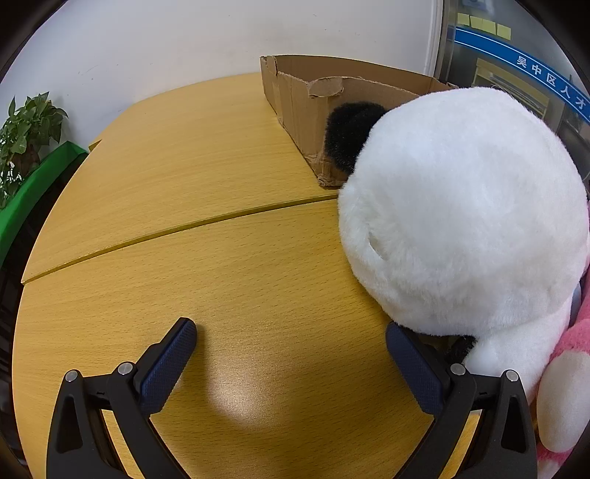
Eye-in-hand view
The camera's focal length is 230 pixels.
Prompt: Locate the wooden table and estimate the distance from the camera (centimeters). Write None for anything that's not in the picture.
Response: x=207, y=258, 12.9 centimeters

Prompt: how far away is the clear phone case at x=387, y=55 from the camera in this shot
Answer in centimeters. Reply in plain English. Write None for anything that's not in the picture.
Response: None

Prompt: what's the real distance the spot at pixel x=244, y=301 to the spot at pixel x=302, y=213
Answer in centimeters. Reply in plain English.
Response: It's about 7.5 centimeters.

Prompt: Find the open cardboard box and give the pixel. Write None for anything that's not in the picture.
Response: x=302, y=99

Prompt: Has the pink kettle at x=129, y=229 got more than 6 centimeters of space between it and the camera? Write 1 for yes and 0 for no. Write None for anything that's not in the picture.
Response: None

